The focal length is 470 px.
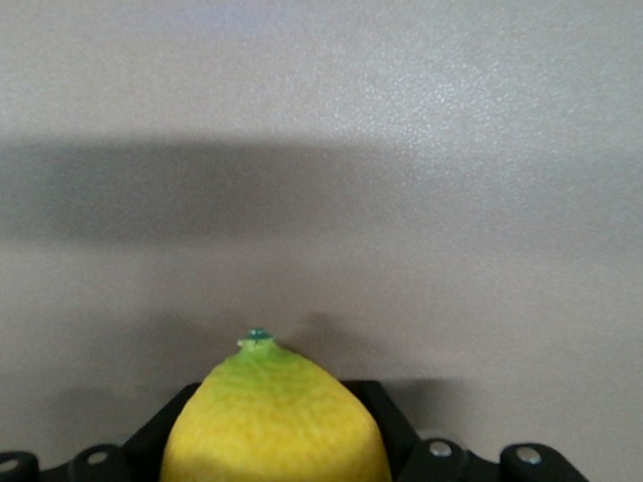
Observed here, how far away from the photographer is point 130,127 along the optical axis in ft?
0.431

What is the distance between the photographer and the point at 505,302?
0.473 feet

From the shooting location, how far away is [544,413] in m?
0.152

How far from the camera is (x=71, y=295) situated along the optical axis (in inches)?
5.55

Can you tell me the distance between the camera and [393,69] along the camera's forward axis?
0.426 ft

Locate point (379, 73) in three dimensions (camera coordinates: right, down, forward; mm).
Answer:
(16, -47, 130)

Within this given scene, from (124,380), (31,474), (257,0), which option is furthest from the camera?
(124,380)

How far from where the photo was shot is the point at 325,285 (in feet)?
0.465

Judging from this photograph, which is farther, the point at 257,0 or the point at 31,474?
the point at 257,0

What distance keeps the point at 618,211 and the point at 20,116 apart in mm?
175

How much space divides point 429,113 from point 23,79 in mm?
114

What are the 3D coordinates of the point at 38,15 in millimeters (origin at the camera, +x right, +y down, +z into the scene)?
(-77, -62, 125)

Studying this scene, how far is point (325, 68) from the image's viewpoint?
129 millimetres

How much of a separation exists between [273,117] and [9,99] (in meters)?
0.075

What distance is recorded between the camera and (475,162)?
5.33 inches

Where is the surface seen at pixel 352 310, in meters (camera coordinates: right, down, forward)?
(0.009, 0.021, 0.144)

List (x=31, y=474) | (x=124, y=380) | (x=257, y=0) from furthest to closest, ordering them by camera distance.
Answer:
1. (x=124, y=380)
2. (x=257, y=0)
3. (x=31, y=474)

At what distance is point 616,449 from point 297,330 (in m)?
0.111

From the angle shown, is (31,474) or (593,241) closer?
(31,474)

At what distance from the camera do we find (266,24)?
127 millimetres

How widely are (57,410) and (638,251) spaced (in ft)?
0.610

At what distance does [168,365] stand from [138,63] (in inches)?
3.53
